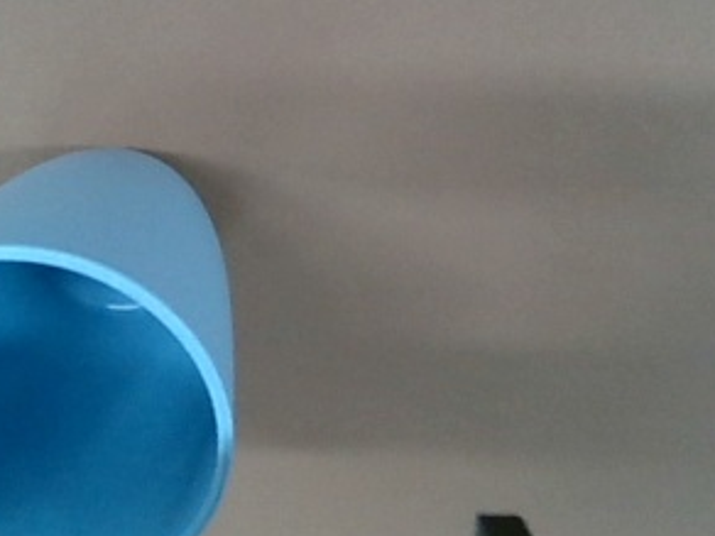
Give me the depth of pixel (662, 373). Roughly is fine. 30 cm.
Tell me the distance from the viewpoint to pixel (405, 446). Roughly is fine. 30 cm.
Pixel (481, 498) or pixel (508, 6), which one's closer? Pixel (508, 6).
